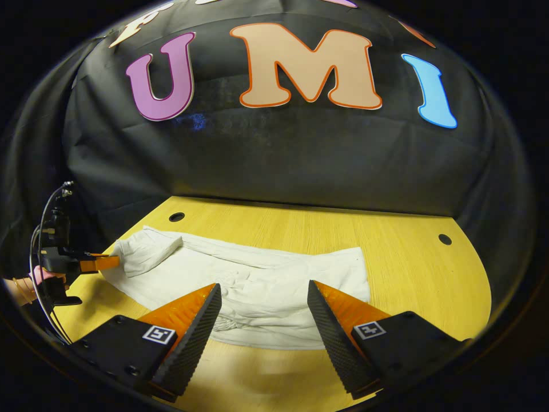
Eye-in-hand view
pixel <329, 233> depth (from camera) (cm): 46.1
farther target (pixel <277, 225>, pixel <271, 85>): pixel <277, 225>
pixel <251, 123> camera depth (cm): 43.0
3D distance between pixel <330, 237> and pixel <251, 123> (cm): 38.6
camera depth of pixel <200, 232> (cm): 48.1
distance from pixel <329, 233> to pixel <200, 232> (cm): 35.3
